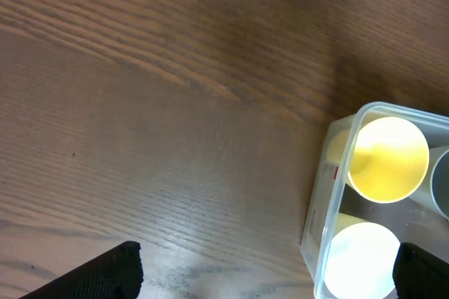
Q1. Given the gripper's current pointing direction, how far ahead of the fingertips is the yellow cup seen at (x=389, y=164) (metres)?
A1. 0.192 m.

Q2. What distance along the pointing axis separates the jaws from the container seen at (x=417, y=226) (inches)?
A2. 8.2 in.

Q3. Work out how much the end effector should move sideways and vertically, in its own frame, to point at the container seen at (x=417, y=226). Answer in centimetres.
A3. 19.2 cm to the right, 16.1 cm down.

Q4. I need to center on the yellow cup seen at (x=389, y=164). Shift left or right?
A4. Right.

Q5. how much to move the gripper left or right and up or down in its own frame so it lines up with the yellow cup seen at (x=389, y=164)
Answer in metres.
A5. 0.130 m to the right, 0.064 m down.

